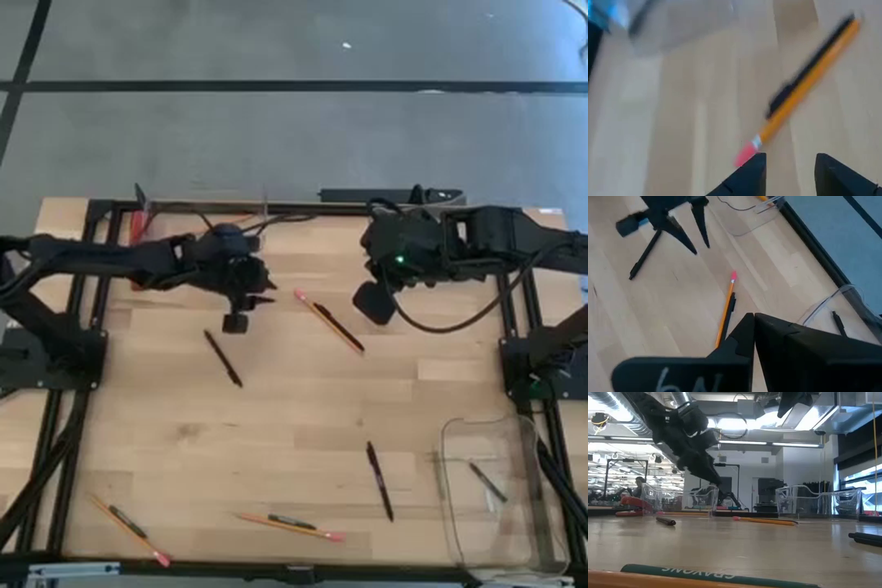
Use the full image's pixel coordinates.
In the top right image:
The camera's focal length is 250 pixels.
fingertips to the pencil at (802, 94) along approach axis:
135 millimeters
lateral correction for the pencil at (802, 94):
right
